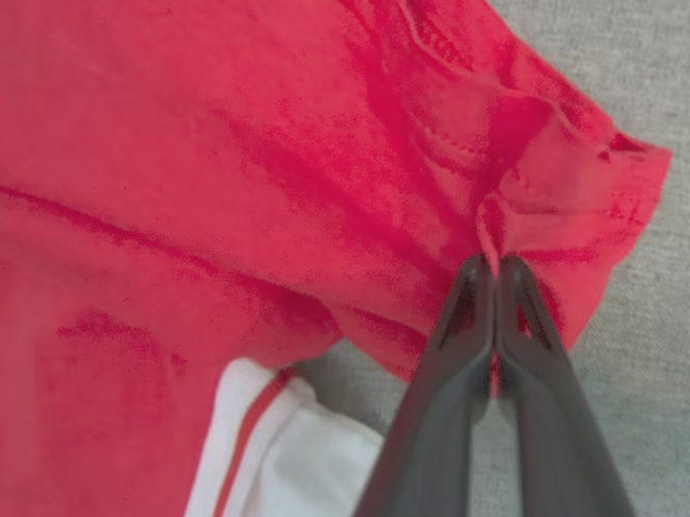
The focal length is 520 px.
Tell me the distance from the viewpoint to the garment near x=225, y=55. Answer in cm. 11.4 centimetres from the camera.
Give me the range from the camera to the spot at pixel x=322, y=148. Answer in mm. Somewhere near 111 millimetres.
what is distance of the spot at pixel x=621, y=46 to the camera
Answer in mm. Depth: 95 millimetres.
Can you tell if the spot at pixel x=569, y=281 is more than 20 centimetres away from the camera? no
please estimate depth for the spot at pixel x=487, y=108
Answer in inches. Maybe 3.9 inches.
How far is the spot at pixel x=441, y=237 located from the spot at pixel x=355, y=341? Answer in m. Just about 0.031 metres.
